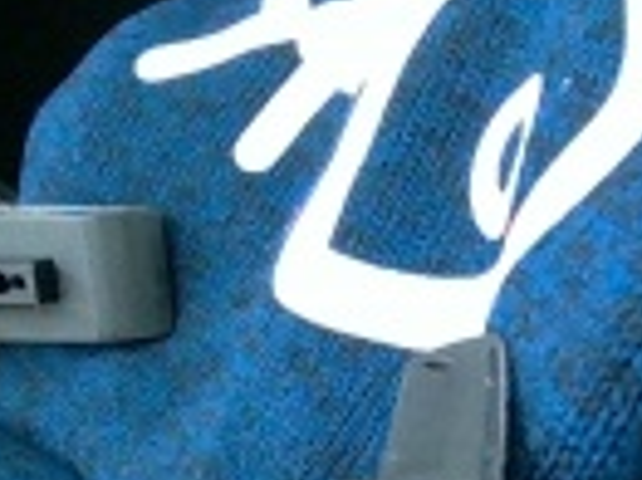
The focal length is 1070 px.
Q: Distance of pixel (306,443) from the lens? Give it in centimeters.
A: 13.1 cm
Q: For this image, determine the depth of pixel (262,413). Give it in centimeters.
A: 14.5 cm
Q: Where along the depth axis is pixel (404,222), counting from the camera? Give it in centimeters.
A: 13.8 cm
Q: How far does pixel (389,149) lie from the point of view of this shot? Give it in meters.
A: 0.149 m
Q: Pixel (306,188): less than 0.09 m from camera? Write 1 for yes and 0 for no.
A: 0
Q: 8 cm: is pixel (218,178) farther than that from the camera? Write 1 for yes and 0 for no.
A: 1
